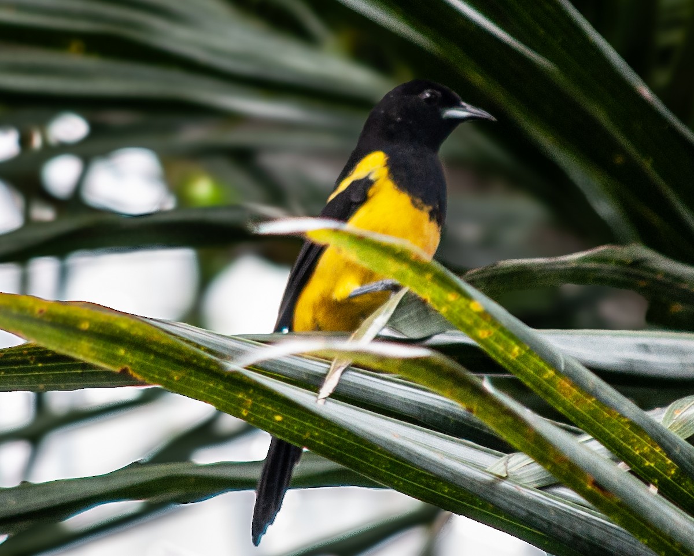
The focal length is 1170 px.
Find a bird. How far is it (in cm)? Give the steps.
Pixel: (369, 204)
Edge pixels: (254, 544), (435, 83)
Span in pixels = √((435 − 254)² + (544 − 83)²) = 495 px
Real span ≈ 20.0 cm
Depth = focal length × real span / span in pixels = 1170 × 20.0 / 495 = 47.3 cm
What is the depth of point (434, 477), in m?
0.264
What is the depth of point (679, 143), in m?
0.305
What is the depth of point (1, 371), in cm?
27.9
